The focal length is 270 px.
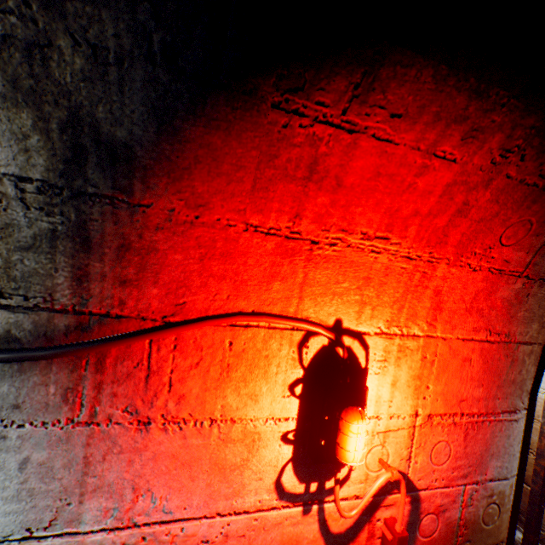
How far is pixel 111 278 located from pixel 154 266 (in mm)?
119

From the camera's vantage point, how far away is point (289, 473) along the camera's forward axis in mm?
997

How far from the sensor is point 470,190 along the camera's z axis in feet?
2.81

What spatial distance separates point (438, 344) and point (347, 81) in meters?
1.04

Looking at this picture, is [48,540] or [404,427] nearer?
[48,540]

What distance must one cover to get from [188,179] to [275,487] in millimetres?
1082

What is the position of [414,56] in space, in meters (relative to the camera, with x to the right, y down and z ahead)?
(0.30, -0.45, 0.57)

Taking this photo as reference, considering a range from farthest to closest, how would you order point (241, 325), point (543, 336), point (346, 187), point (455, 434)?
point (543, 336) → point (455, 434) → point (241, 325) → point (346, 187)

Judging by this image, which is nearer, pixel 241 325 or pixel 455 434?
pixel 241 325

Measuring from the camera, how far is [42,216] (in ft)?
2.24

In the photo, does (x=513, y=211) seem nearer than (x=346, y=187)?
No

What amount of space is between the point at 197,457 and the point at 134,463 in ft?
0.61

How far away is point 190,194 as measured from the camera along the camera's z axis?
73 centimetres

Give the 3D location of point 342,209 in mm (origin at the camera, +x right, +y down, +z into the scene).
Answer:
(216, -193, 839)

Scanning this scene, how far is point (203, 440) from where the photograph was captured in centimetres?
90

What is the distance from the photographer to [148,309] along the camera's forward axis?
2.66ft

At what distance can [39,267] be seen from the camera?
72 cm

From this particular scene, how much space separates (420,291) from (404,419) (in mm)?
540

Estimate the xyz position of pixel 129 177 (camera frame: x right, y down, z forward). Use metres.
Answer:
(-0.36, -0.24, 0.68)

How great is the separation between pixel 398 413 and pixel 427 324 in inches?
15.0

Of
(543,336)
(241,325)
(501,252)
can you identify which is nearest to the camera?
(241,325)

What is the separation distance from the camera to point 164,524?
0.88 metres

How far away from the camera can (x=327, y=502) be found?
105cm
